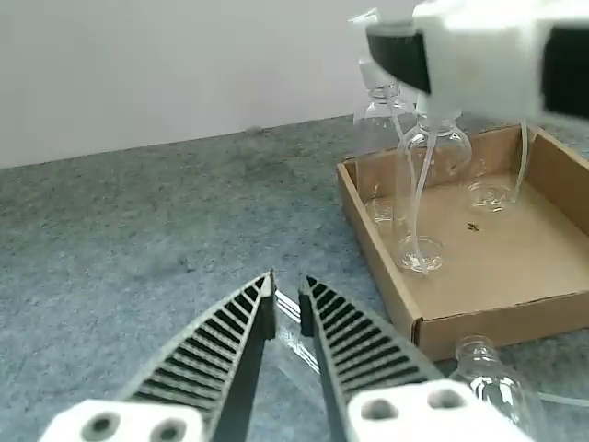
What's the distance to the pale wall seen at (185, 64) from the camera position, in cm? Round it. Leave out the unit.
42
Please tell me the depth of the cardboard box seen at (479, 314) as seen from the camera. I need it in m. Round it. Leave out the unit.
0.20
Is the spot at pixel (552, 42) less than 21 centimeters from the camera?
yes
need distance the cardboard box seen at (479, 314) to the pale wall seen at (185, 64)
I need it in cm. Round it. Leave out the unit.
36
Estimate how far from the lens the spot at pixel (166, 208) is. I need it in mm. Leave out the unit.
369
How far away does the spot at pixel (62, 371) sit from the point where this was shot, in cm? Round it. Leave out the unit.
25
